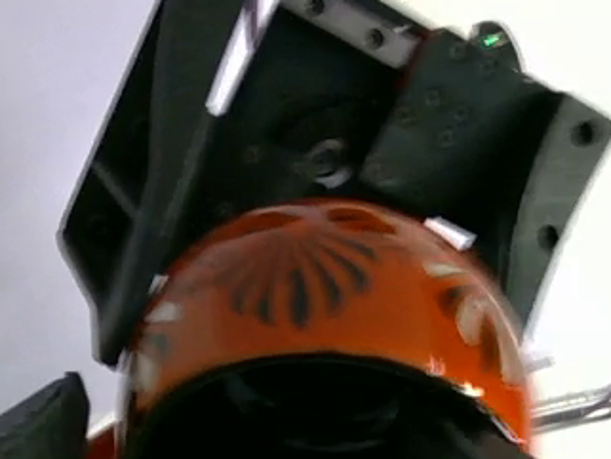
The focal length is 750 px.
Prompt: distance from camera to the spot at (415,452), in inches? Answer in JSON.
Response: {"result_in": 5.0}

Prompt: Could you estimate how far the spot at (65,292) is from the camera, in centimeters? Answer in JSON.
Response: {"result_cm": 77.2}

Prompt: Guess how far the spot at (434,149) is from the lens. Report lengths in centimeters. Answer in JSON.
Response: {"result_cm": 23.0}

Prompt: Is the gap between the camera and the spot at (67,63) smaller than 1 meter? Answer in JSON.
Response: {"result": true}

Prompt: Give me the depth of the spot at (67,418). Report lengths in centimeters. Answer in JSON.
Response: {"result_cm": 12.9}

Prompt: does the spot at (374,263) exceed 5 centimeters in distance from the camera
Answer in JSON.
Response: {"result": true}

